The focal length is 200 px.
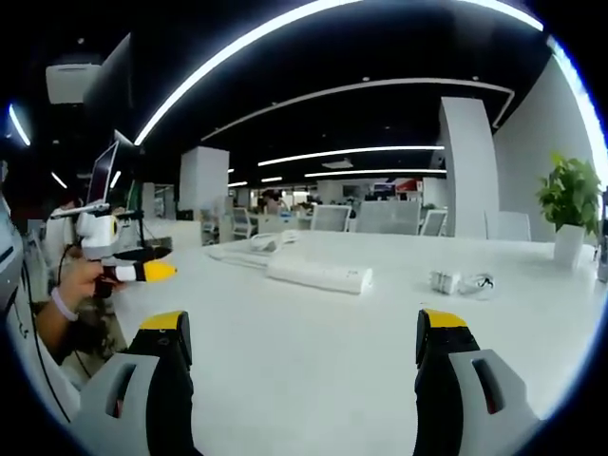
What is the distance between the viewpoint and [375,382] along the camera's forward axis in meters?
0.127

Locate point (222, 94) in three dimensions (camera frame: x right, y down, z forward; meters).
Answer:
(-1.301, -2.142, 2.533)

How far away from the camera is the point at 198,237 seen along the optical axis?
81.83 inches

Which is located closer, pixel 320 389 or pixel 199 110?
pixel 320 389

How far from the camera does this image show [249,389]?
4.79 inches

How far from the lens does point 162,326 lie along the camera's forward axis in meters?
0.075

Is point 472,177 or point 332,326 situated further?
point 472,177

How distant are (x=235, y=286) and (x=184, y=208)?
4893 mm

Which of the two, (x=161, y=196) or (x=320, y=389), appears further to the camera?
(x=161, y=196)

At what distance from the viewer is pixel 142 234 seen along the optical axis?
50.95 inches

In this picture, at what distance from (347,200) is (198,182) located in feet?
11.413

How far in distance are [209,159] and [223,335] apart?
4.958m

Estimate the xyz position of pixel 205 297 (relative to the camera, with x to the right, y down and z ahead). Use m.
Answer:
(-0.164, 0.118, 0.294)

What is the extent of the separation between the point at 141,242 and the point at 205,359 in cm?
171.2

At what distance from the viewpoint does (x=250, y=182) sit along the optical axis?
16.345 feet

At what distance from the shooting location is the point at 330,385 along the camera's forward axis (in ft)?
0.427

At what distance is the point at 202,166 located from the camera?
4155 millimetres
